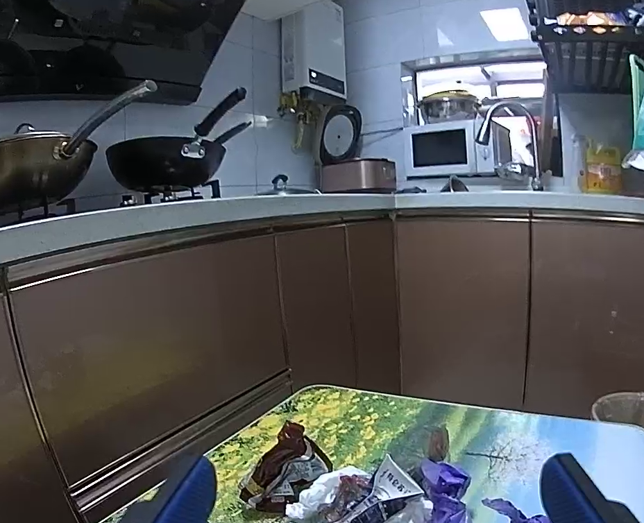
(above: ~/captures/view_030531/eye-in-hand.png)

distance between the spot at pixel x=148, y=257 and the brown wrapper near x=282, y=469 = 0.40 m
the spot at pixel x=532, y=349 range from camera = 1.18 m
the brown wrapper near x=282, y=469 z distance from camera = 0.42 m
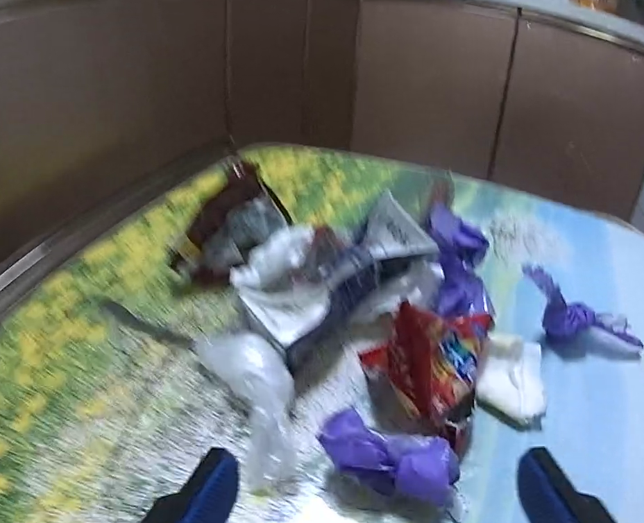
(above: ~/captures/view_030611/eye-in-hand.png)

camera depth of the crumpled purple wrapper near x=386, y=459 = 0.17 m
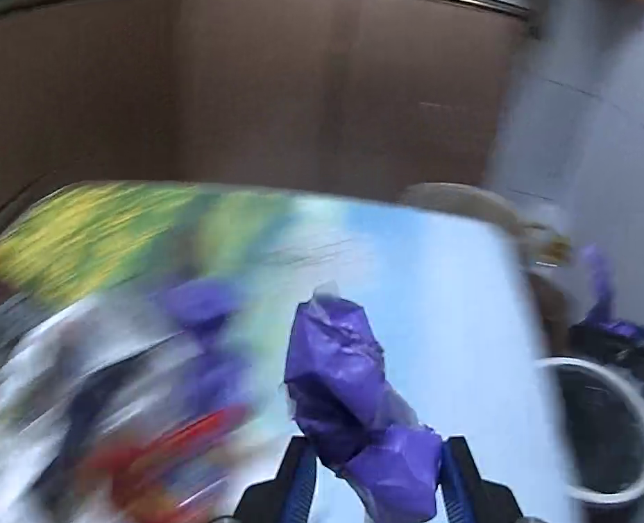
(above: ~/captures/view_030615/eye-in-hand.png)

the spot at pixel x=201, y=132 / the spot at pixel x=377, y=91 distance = 0.51 m
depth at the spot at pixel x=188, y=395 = 0.23 m
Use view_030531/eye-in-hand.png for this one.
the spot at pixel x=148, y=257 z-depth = 0.64 m
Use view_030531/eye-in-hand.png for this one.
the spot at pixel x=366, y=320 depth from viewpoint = 1.24 m
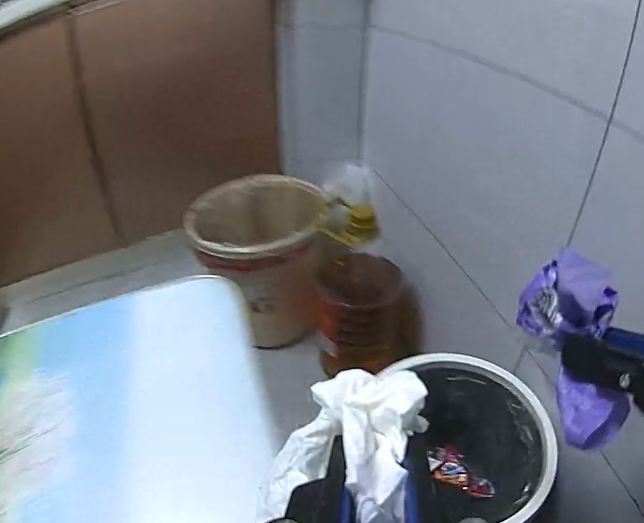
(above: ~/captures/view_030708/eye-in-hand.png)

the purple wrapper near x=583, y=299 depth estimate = 0.16 m
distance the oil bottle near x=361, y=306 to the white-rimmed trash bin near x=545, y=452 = 0.36 m
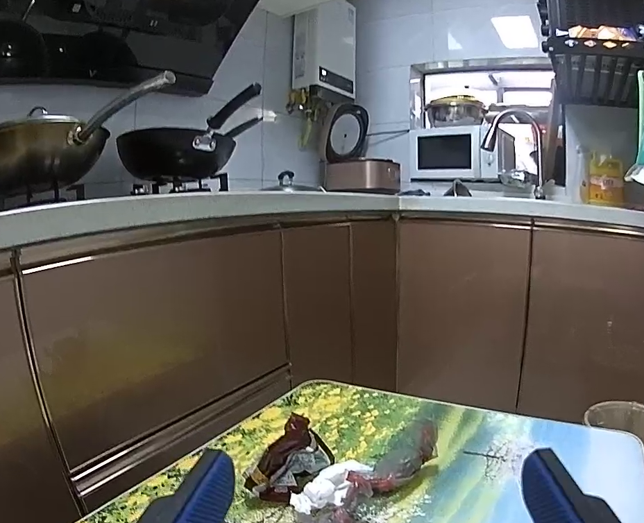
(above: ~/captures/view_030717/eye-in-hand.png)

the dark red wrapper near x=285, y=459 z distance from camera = 0.43 m
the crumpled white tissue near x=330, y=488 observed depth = 0.39 m
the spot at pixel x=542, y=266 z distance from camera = 1.15 m
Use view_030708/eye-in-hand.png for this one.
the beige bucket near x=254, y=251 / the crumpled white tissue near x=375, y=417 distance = 0.61 m
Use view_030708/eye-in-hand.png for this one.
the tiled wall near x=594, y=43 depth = 0.29 m
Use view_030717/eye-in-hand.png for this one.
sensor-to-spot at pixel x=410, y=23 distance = 1.86 m
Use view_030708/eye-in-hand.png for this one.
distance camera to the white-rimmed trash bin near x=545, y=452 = 0.40 m
